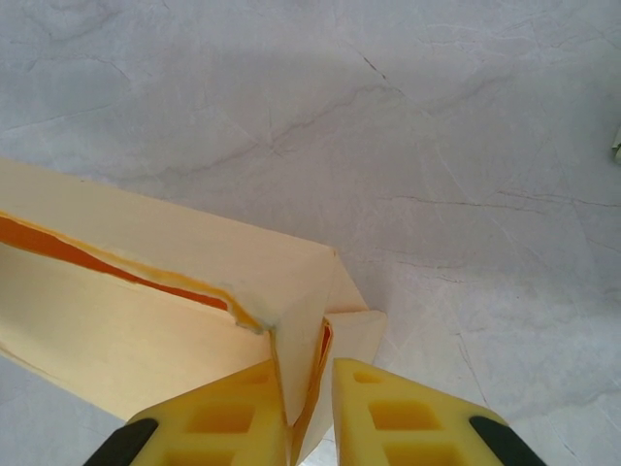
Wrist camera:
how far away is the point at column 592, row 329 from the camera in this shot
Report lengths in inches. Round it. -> 6 in
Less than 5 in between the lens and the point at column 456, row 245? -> No
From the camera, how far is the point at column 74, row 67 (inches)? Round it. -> 11 in
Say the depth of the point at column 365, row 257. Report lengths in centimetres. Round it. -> 19 cm
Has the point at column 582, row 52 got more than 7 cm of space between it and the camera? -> Yes
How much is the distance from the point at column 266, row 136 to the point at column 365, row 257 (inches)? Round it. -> 3 in
